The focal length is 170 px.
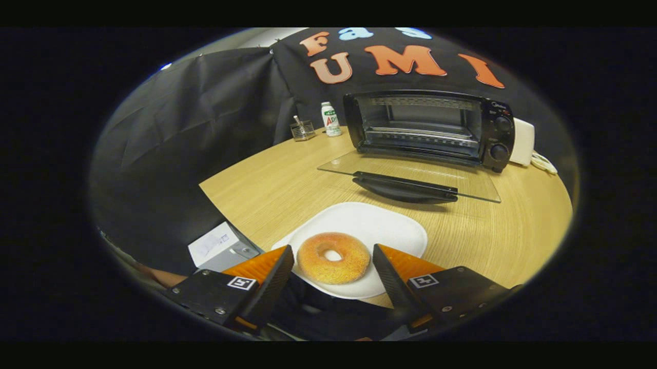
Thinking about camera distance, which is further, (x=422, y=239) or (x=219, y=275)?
(x=422, y=239)

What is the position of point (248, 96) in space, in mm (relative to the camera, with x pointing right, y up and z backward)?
(-656, 842, -969)

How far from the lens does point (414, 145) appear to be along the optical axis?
13.89 inches

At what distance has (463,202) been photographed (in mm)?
215

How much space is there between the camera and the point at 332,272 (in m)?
0.135

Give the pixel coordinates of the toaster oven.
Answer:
[428, 128]

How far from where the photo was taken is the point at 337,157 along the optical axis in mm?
506

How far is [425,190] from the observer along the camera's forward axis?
0.198m

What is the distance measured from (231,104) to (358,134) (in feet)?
3.576

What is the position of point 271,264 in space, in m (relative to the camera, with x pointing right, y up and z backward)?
(-0.045, -0.062, -0.107)

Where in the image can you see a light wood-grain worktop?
(513, 230)

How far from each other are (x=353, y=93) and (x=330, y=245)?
0.377 m

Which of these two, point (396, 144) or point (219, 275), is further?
point (396, 144)

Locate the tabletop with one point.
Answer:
(277, 184)

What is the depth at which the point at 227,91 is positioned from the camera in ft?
2.656

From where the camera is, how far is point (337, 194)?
1.042ft

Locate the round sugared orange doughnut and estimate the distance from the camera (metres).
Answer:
(333, 265), 0.140 metres

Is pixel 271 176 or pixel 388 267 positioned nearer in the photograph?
pixel 388 267

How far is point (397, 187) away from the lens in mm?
225

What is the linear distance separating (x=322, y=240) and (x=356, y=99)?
1.209 feet

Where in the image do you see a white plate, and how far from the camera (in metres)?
(369, 225), 0.222 metres

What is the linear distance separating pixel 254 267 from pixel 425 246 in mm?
177
